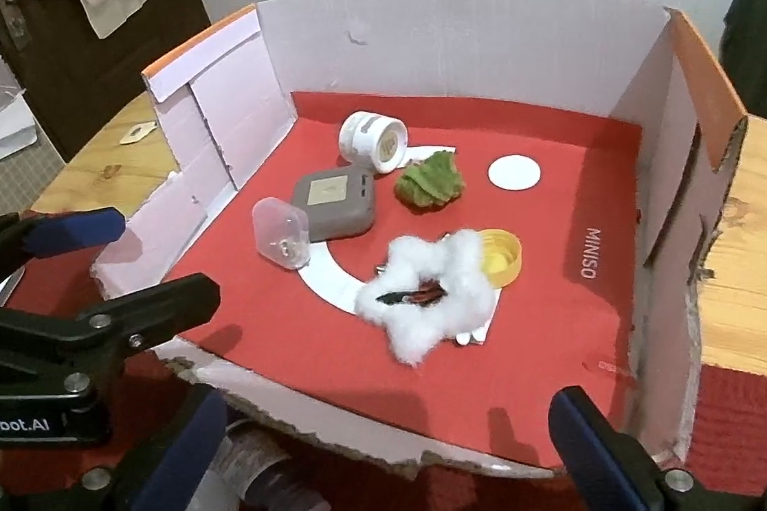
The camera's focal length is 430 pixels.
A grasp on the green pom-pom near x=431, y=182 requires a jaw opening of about 36 millimetres.
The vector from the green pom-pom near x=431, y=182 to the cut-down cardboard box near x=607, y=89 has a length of 122 millimetres.
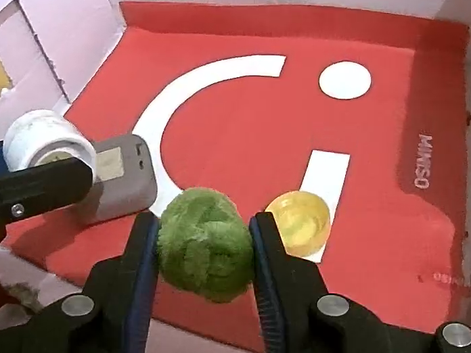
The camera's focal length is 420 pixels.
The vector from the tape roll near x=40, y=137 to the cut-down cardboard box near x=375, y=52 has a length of 206 millimetres.
